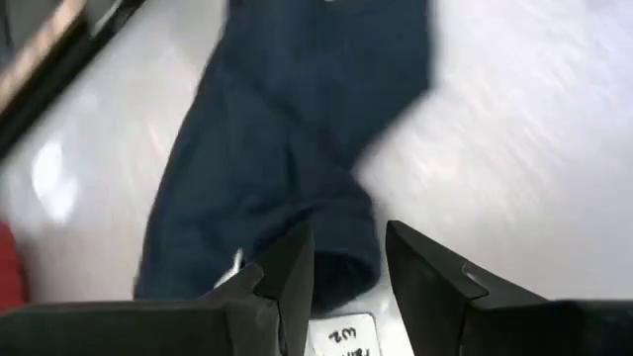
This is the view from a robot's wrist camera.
**Question:** does the table at pixel (475, 178) sit further than 100 millimetres away from the lens
True or false?
**Answer:** True.

**Question:** Is it more than 280 millimetres from the camera to the point at (477, 219)? True or false?
**Answer:** False.

**Question:** What is the depth value of the point at (111, 95)?
**Answer:** 401 millimetres.

**Question:** Which one is deeper in the image, the point at (578, 257) or the point at (298, 173)?
**Answer:** The point at (298, 173).

**Question:** need distance the point at (298, 173) to the table at pixel (475, 178)
**Answer:** 112 millimetres.

**Question:** What distance separates the point at (343, 30) from the camera?
**Answer:** 239 millimetres.

**Question:** In this picture, how far from the camera is the point at (278, 278)?
**Answer:** 67 millimetres.

